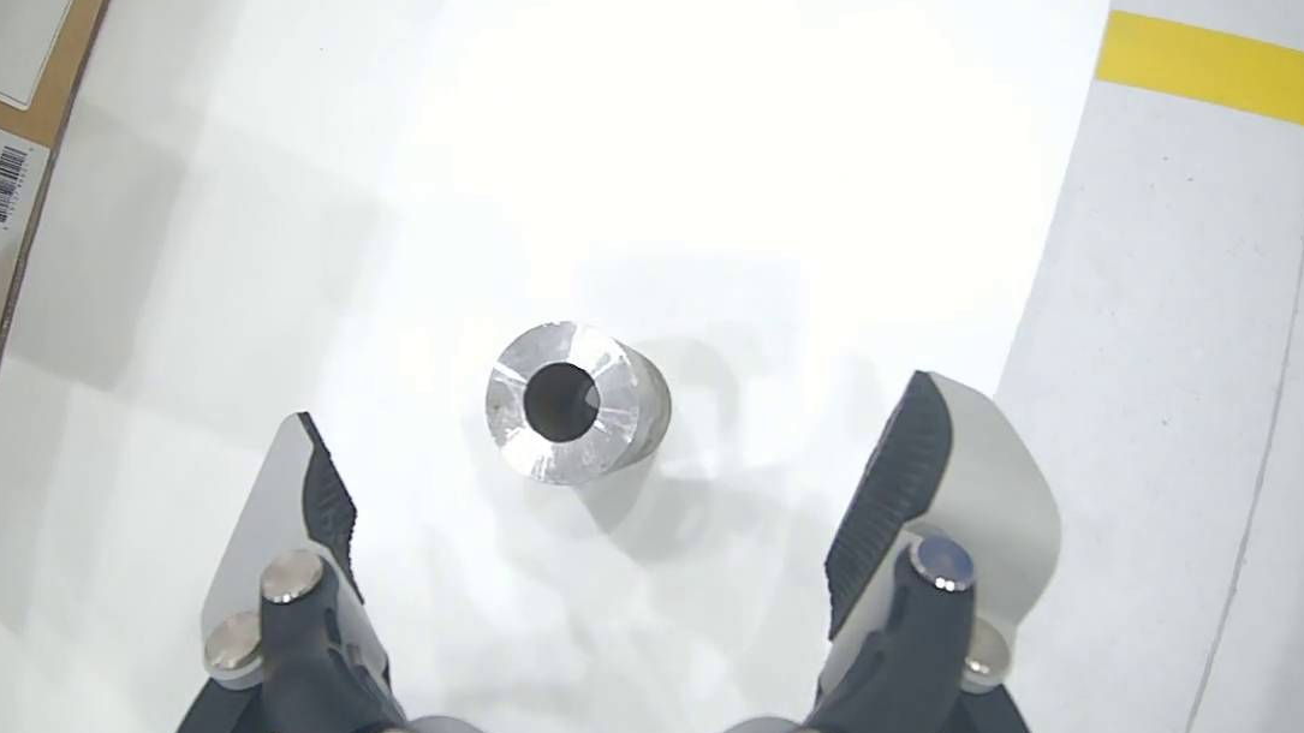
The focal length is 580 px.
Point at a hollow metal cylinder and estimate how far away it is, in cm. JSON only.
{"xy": [577, 418], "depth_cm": 14.0}
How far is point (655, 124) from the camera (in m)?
0.180
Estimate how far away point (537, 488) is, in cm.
18.2
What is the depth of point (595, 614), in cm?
17.5
